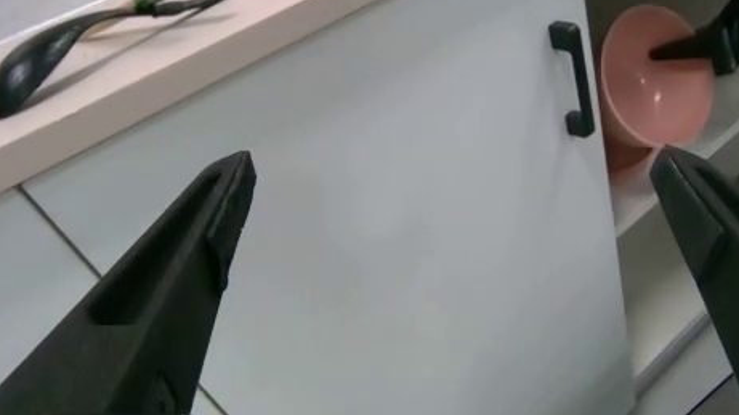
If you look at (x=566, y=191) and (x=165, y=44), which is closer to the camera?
(x=165, y=44)

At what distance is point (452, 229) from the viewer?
0.416 meters

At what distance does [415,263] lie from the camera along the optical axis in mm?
408

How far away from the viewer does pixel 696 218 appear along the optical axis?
104mm

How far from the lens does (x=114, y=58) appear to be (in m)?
0.330

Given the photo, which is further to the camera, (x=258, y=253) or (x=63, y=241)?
(x=258, y=253)

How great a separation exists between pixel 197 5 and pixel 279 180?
0.468 ft

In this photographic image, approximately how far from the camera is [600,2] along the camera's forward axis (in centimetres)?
82.2

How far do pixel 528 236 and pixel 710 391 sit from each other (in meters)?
0.557

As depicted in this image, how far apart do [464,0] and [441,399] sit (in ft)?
1.107

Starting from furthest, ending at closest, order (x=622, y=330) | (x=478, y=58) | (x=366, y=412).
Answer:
(x=622, y=330) > (x=366, y=412) > (x=478, y=58)

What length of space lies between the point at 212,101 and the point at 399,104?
0.121 m

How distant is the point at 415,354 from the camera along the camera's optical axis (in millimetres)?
441

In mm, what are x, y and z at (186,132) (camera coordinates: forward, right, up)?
(294, -97, 40)

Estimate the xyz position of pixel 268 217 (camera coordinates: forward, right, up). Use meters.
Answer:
(0.336, -0.061, -0.006)

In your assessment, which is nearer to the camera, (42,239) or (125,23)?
(42,239)

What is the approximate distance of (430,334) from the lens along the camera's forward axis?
441 millimetres

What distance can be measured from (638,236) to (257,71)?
31.49 inches

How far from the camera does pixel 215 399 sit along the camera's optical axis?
364mm

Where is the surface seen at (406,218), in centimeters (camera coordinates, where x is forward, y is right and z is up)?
(38.9, 2.8, -0.8)

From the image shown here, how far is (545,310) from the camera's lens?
51.4 centimetres

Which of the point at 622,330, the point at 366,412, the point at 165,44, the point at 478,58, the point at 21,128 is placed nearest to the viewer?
the point at 21,128

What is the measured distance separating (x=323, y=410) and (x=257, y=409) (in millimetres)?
54
